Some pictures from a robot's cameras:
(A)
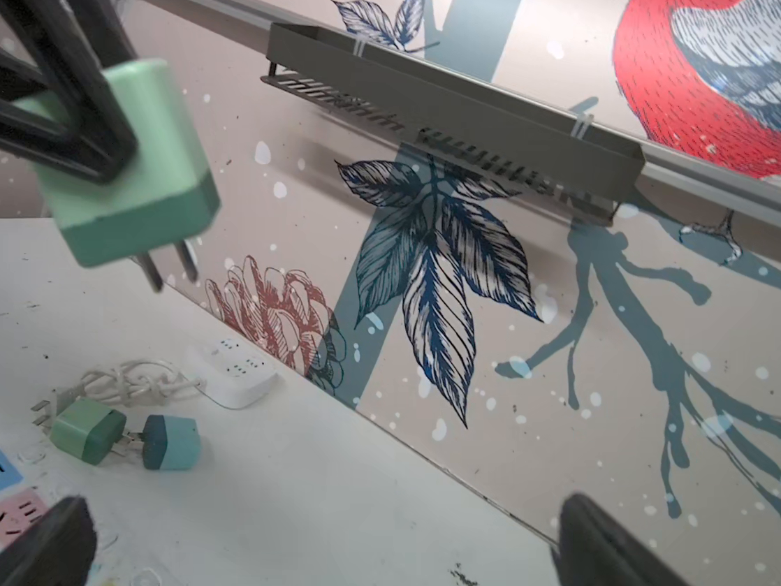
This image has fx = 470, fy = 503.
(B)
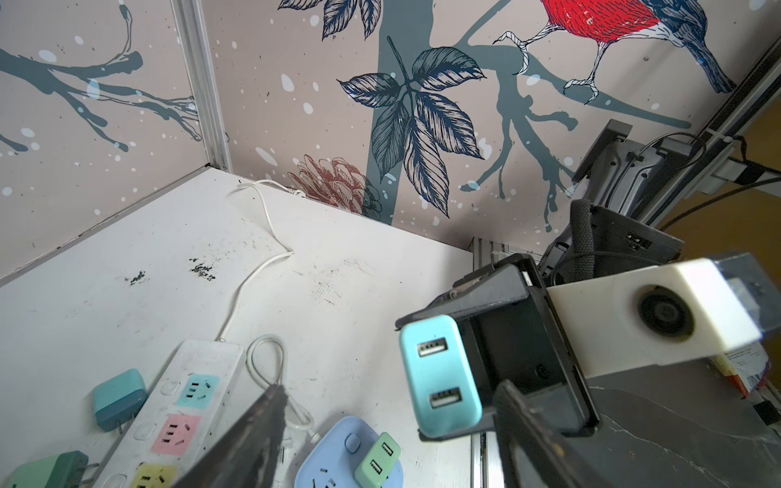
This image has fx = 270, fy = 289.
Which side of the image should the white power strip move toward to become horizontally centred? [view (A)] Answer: right
